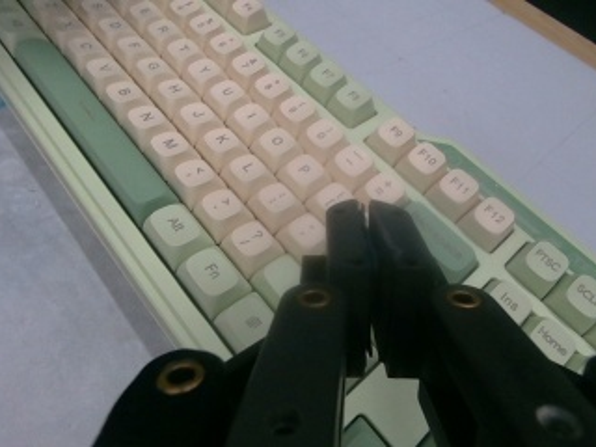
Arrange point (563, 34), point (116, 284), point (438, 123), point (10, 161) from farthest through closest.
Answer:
point (563, 34)
point (438, 123)
point (10, 161)
point (116, 284)

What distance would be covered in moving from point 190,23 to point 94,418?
0.186 metres

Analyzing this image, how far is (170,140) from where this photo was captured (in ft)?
0.570

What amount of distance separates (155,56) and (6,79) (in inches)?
2.60

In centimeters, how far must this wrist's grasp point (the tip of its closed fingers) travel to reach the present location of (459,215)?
7.5

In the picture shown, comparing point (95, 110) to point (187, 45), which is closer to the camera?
point (95, 110)

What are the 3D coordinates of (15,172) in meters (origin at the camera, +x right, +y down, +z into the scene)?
(-0.126, -0.023, 0.191)

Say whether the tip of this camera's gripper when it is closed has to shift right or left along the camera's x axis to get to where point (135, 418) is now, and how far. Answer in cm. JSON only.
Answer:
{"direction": "left", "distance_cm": 3.9}

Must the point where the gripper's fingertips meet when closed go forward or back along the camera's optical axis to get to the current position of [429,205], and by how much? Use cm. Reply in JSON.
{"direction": "forward", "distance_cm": 5.8}

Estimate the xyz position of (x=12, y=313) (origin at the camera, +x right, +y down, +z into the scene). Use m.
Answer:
(-0.104, 0.033, 0.156)

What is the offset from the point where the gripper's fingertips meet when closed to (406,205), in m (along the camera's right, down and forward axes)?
(0.029, -0.014, 0.058)

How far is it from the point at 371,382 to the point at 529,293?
7.4 centimetres

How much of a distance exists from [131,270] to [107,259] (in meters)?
0.028

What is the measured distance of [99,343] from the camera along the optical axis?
153mm

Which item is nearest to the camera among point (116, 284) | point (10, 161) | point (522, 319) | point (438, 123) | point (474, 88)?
point (522, 319)

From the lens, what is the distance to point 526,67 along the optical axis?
0.304 metres

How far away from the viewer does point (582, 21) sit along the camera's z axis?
1328 mm

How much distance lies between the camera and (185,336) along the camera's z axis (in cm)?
13.9

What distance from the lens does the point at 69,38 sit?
0.667ft

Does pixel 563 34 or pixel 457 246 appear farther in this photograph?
pixel 563 34

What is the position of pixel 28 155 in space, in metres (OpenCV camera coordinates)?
(-0.124, -0.031, 0.197)

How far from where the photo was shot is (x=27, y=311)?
0.514ft

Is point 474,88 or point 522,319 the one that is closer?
point 522,319

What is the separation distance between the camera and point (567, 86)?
298 mm

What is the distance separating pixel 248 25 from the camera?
0.732 feet

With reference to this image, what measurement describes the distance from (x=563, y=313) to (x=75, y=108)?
21.5cm

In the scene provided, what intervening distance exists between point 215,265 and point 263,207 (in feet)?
0.099
